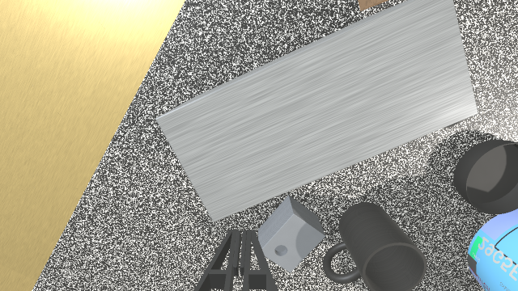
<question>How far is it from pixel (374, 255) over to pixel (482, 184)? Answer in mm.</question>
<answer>164 millimeters</answer>
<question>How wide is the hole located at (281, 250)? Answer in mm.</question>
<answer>15 millimeters</answer>
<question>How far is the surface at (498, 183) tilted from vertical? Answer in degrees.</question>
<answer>90 deg</answer>
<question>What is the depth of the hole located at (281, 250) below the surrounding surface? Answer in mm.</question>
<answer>8 millimeters</answer>
